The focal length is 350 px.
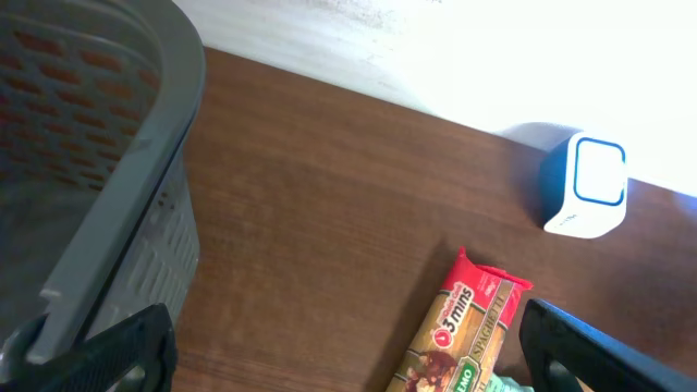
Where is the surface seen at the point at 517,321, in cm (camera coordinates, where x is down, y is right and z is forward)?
(15.5, 20.9, 43.9)

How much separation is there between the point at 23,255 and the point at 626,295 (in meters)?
0.734

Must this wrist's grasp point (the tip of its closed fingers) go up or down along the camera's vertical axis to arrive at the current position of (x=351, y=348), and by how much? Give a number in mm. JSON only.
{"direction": "down", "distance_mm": 134}

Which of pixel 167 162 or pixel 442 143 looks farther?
pixel 442 143

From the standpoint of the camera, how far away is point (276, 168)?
0.471 meters

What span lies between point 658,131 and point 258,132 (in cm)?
55.6

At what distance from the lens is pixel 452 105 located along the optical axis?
537mm

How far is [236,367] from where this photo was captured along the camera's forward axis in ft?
1.191

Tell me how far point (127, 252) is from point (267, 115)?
0.393 meters

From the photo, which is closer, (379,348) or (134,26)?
(134,26)

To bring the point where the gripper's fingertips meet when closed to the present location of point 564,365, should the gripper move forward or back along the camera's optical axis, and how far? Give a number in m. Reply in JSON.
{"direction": "back", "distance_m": 0.021}

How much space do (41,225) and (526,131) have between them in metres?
0.644

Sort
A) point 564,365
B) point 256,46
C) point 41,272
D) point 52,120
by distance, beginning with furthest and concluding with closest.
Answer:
point 256,46, point 41,272, point 52,120, point 564,365

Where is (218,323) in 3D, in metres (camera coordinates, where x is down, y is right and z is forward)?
(0.136, -0.141, 0.378)

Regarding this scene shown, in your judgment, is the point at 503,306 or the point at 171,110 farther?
the point at 503,306

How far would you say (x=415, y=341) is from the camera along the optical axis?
0.389m

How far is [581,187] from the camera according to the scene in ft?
1.507

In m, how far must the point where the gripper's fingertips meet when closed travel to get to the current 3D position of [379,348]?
0.332

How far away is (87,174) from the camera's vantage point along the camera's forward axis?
36.6 cm

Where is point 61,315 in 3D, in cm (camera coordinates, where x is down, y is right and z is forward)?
(3.9, -9.6, 11.6)

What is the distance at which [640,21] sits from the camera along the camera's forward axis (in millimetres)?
374

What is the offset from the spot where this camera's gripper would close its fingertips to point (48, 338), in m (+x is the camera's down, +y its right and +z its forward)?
(0.012, -0.096, 0.017)

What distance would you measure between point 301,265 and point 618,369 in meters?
0.378

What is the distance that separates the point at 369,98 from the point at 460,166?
173mm

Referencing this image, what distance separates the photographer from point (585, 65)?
43.2 cm

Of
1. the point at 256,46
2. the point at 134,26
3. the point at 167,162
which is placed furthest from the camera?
the point at 256,46

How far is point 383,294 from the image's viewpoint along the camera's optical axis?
0.424 metres
